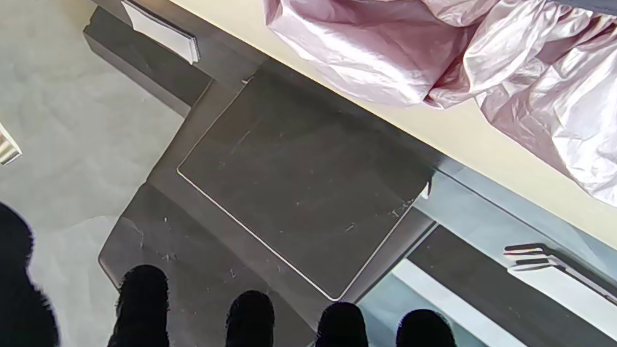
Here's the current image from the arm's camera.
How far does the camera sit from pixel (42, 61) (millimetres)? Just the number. 769
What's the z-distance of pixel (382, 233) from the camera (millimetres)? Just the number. 536
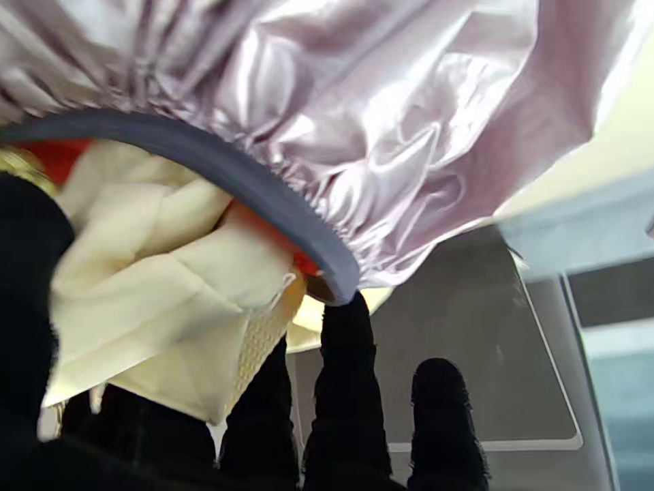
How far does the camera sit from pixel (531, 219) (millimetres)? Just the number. 436
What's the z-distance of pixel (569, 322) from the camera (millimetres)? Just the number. 416
